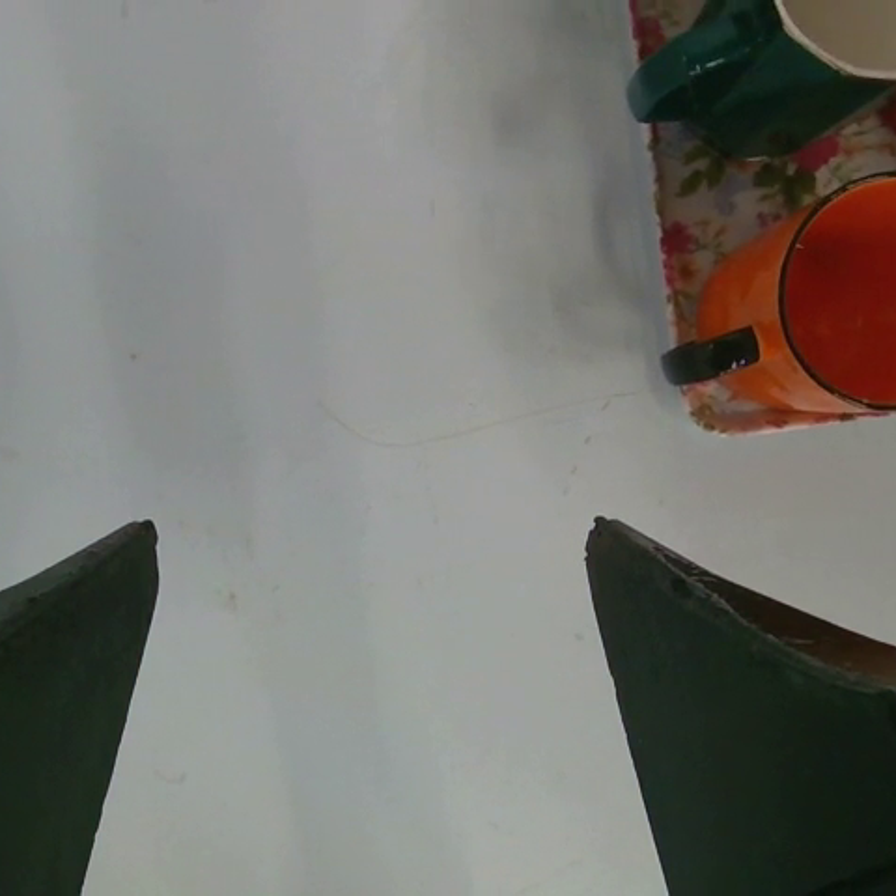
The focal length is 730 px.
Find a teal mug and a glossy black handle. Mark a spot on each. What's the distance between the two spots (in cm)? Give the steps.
Teal mug: pixel (762, 75), depth: about 26.2 cm
Glossy black handle: pixel (693, 363), depth: about 28.6 cm
Difference in the image plane: about 10.2 cm
Depth difference = 28.6 - 26.2 = 2.4 cm
Straight-line distance = sqrt(difference in the image plane^2 + depth difference^2) = sqrt(10.2^2 + 2.4^2) = 10.5 cm
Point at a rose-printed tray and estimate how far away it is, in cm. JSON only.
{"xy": [714, 200], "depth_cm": 34.8}
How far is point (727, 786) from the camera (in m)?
0.091
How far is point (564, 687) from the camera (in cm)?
35.9
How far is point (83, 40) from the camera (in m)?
0.348
